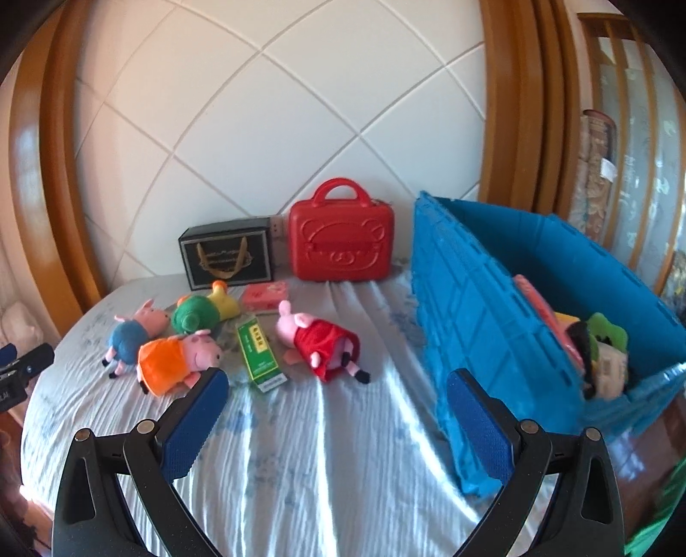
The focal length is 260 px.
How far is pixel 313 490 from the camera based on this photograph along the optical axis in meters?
0.304

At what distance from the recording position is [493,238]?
0.585 m

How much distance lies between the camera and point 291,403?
0.444m

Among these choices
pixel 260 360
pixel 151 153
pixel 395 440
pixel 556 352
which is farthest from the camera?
pixel 151 153

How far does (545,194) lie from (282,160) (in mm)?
941

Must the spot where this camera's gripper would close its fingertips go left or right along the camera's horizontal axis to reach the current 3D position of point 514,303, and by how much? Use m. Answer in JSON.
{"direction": "right", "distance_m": 0.146}

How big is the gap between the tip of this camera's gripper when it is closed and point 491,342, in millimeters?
160

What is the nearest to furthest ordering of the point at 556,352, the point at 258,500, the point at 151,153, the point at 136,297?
the point at 556,352
the point at 258,500
the point at 151,153
the point at 136,297

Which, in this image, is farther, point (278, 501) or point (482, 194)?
point (482, 194)

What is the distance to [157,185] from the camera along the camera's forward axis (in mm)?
678

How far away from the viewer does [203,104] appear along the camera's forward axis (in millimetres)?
578

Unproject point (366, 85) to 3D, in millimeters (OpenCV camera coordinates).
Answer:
(83, -631, 625)

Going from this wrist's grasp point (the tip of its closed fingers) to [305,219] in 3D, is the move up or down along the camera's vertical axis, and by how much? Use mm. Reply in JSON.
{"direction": "up", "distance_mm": 228}

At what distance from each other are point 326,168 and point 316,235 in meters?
0.239

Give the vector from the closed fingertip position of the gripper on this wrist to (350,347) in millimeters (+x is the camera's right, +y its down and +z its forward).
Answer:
(19, 65, 351)

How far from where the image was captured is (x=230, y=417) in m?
0.408

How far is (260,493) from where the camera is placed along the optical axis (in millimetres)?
293

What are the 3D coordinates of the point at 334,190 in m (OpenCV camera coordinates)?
(-0.015, -0.305, 0.760)

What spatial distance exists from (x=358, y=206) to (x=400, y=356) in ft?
1.315

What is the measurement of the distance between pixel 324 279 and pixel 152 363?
1.703 feet

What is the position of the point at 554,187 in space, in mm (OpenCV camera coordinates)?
(823, -400, 705)

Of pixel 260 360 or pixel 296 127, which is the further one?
pixel 296 127

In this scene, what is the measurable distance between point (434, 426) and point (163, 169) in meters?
0.997

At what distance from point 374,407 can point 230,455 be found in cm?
26.0

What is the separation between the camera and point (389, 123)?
2.300 ft

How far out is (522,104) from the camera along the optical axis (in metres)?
0.561
